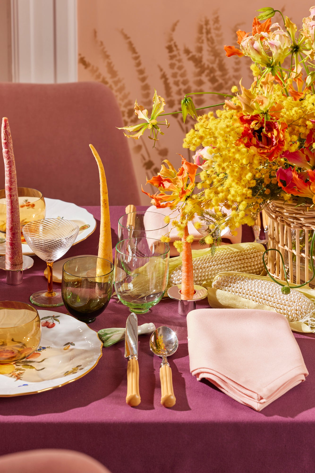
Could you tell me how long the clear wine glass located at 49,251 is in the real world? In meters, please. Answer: Around 0.174 meters
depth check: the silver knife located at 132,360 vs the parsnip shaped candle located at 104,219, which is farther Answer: The parsnip shaped candle
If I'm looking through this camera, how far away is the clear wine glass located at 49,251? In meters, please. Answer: Around 1.287 meters
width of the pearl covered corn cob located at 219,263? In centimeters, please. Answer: Around 5.0 centimeters
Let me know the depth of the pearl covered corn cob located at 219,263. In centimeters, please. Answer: Around 137.8 centimeters
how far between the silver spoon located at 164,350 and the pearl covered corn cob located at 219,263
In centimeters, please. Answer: Around 30.7 centimeters
